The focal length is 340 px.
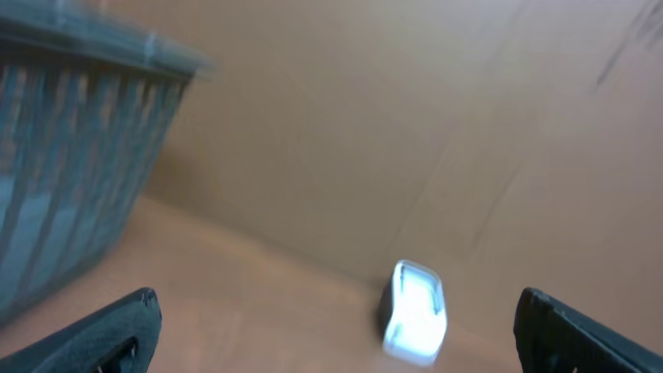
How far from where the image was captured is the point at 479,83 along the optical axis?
578 mm

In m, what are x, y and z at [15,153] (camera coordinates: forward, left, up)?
(0.192, 0.184, 0.020)

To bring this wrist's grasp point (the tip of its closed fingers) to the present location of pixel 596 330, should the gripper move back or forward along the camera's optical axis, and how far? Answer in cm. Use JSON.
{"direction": "back", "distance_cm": 2.8}

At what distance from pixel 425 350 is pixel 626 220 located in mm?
476

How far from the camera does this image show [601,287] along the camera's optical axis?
67.0 centimetres

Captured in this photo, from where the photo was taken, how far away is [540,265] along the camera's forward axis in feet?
2.16

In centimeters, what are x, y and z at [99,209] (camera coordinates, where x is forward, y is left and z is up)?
(33.3, 23.3, -2.2)

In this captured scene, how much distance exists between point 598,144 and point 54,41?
0.76m

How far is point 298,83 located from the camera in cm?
58.9

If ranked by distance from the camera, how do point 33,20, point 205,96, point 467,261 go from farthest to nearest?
point 467,261
point 205,96
point 33,20

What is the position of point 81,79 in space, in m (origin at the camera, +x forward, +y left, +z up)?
(0.208, 0.158, 0.068)

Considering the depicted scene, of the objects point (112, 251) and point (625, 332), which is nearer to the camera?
point (112, 251)

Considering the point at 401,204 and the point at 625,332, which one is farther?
the point at 625,332

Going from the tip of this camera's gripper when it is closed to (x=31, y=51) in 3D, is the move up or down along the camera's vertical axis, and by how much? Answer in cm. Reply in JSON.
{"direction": "up", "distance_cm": 10.1}

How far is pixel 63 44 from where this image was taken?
0.18 meters

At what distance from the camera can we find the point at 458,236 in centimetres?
64.6

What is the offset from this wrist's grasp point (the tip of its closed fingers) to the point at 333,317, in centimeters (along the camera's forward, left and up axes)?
(43.2, 0.0, -17.0)

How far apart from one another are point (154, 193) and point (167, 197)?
0.97 inches

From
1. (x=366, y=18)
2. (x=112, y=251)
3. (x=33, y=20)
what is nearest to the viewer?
(x=33, y=20)

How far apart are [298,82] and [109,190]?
0.36 m

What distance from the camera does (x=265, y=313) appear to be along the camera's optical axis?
1.534 ft

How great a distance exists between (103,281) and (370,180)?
429 mm

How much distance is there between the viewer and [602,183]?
2.028 feet

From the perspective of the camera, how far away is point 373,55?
0.57 m

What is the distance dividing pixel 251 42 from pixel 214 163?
0.733ft

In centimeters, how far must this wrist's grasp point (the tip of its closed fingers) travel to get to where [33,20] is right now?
19.0
